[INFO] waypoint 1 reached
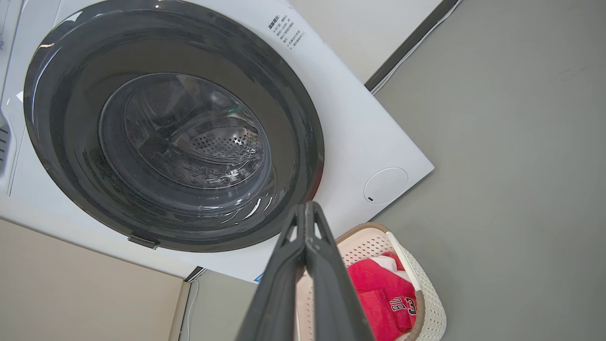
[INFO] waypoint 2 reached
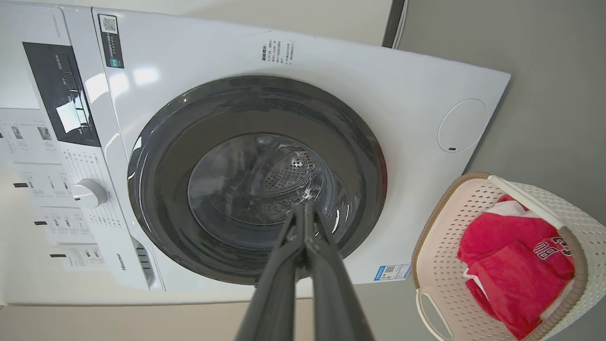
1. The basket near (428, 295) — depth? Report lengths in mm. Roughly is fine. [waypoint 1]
366 mm, roughly.
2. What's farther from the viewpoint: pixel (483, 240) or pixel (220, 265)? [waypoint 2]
Pixel (220, 265) lies farther out.
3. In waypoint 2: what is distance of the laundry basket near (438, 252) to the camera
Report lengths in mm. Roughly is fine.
It's 499 mm away.
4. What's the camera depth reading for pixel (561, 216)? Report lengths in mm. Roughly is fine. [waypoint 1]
380 mm.
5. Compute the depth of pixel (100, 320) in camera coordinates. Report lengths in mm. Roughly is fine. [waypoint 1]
I'd say 1247 mm.
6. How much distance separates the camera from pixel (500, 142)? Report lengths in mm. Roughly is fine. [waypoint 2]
I'd say 509 mm.
